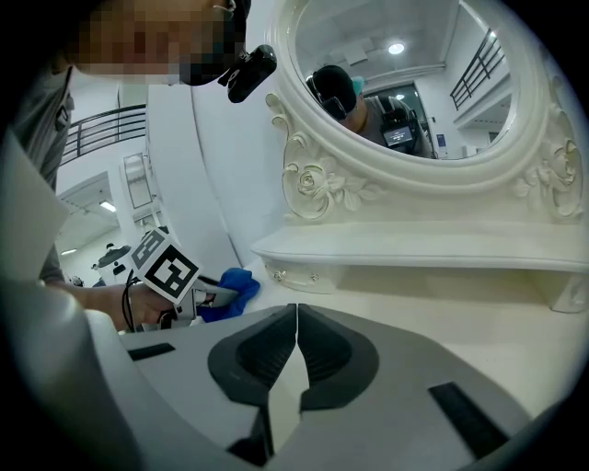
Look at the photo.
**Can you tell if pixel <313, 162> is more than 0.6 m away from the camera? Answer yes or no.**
No.

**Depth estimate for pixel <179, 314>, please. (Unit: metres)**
Looks like 0.138 m.

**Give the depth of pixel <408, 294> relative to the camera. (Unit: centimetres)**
17.5 cm from the camera.

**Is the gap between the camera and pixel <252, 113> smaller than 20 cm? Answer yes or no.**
No.

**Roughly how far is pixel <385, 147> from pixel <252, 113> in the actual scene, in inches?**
roughly 15.4 in

